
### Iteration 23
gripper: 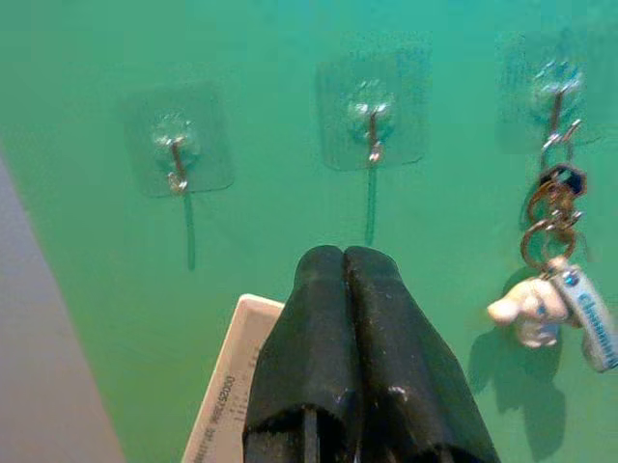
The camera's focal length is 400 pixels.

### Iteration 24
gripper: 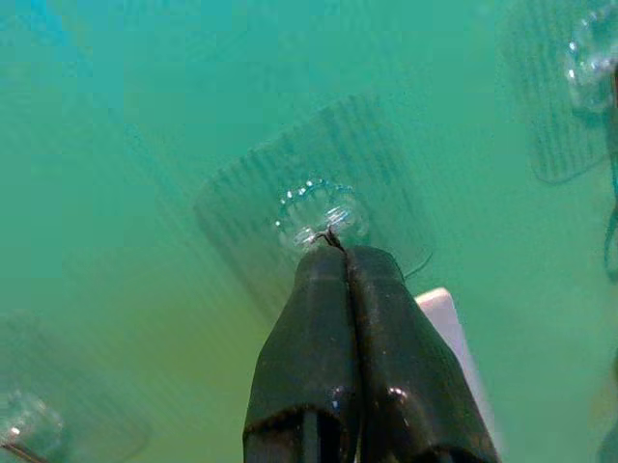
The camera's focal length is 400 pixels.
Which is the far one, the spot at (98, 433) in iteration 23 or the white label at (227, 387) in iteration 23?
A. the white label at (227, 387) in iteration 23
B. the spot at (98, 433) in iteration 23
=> B

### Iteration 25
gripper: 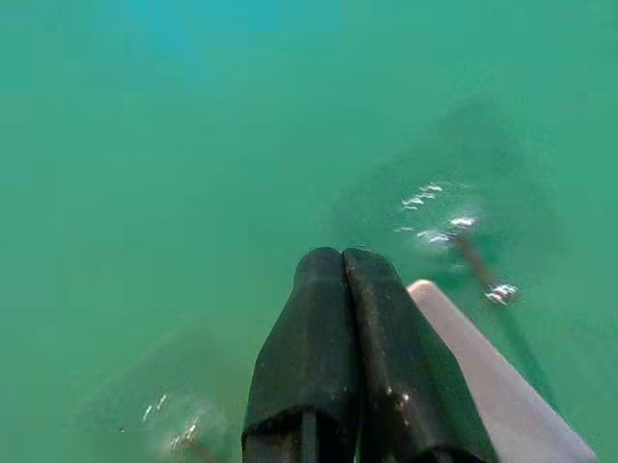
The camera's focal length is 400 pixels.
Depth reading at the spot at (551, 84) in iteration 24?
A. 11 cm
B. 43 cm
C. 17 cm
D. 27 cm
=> A
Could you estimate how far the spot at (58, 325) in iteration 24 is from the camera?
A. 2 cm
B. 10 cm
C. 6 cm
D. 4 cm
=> B
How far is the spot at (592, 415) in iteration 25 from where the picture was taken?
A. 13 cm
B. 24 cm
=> A
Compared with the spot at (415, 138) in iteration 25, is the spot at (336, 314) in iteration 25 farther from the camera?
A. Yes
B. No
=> B
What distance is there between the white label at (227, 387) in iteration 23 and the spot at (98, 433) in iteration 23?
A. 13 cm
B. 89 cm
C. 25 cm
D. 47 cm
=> C
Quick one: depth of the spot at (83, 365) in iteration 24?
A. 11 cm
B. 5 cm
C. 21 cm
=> A
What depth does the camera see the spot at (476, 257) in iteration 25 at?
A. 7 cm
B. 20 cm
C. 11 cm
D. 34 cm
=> C
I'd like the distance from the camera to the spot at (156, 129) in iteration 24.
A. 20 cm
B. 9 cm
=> B
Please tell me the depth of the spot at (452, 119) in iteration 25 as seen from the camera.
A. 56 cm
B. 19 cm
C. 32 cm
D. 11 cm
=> D
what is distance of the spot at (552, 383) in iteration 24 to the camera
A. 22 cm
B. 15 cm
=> B
